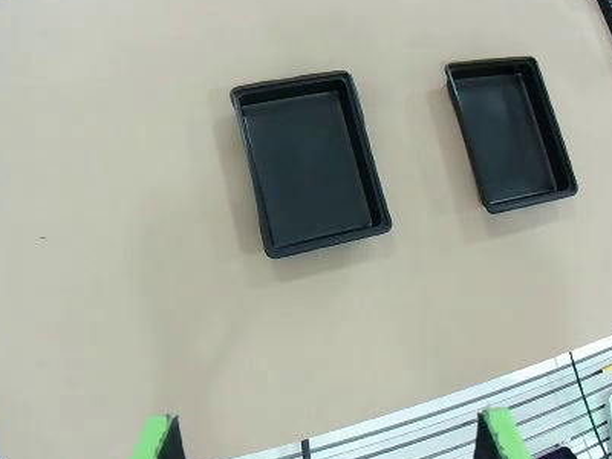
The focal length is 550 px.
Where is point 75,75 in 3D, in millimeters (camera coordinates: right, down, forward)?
(-266, -179, 583)

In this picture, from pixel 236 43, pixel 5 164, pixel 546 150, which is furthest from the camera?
pixel 546 150

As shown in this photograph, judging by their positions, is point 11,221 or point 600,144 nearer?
point 11,221

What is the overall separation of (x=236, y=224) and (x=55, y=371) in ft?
0.83

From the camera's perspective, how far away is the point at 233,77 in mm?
613

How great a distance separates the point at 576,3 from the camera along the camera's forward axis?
2.353 ft

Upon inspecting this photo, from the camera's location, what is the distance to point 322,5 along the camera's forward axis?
64.5cm

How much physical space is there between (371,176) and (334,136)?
0.214 ft

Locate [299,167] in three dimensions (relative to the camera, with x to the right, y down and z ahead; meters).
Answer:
(-0.008, -0.069, 0.609)

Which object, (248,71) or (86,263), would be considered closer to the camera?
(86,263)

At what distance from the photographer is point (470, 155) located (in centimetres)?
62.5

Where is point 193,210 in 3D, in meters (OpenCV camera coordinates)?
(-0.121, -0.021, 0.584)

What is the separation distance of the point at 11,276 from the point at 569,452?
81.3 cm

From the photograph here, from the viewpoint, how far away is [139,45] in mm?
601

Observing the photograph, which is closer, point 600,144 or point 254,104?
point 254,104

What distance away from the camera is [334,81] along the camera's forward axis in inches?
23.96

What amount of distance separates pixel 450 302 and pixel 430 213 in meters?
0.11

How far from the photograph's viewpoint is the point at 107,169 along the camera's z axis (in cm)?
57.5

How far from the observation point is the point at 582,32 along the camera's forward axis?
0.71 m

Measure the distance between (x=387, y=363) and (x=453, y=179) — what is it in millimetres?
230

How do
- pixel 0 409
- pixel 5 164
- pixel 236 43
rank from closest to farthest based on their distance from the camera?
pixel 0 409 → pixel 5 164 → pixel 236 43

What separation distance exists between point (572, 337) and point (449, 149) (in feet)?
0.95

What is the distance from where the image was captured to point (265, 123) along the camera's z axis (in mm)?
610
